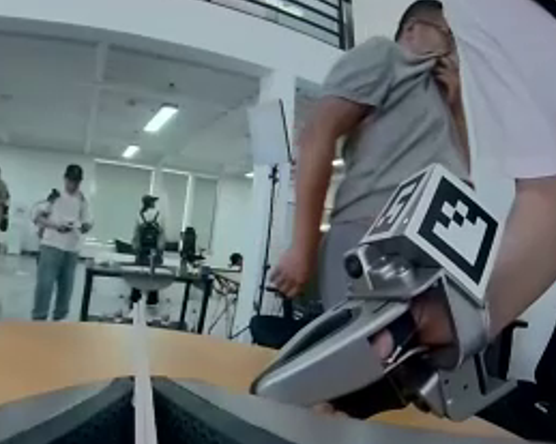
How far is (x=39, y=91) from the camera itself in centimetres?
298.6

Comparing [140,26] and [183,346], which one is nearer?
[183,346]

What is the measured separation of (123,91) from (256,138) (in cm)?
212.1

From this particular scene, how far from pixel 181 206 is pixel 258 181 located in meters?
2.469

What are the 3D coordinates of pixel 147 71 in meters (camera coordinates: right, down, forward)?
(-1.186, -1.519, 2.885)

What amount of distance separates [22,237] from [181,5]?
4.039 m

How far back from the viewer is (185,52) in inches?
87.37

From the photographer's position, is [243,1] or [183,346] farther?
[243,1]

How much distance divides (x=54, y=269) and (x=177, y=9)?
2.446 meters

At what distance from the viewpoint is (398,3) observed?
267.1 cm

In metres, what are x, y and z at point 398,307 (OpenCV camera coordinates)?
(0.073, 0.049, 0.203)

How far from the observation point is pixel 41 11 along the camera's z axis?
60.62 inches

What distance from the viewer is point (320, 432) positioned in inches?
4.38

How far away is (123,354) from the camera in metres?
0.427

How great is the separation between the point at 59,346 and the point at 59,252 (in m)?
2.596

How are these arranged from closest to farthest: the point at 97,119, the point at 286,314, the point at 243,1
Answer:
the point at 286,314 < the point at 243,1 < the point at 97,119

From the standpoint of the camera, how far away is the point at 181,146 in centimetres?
453.1

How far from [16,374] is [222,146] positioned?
455.2 cm

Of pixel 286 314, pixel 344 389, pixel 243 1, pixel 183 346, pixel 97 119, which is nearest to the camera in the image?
pixel 344 389

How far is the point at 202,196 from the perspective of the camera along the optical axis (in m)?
5.102

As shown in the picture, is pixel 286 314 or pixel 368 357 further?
pixel 286 314

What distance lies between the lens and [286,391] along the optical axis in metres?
0.194

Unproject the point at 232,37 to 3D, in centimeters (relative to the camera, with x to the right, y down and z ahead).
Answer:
(-25.4, -139.6, 232.7)
